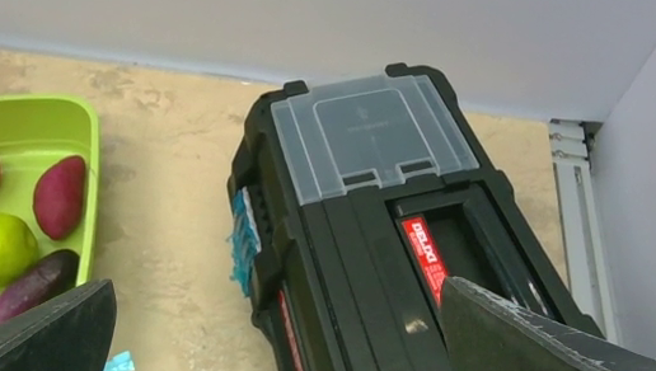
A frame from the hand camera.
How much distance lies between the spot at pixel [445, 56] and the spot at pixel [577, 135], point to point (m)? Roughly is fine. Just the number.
0.21
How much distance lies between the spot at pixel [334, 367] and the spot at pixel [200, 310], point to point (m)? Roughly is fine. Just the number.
0.27
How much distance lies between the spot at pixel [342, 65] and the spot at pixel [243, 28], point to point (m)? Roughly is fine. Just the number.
0.14
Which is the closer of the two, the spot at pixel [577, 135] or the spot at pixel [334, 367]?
spot at pixel [334, 367]
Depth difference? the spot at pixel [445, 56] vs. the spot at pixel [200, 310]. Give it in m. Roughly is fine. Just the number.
0.14
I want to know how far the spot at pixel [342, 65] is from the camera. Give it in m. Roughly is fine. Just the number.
0.74
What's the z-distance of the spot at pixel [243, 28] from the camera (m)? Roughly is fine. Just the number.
0.71
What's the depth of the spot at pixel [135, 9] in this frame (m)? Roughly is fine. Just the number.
0.71
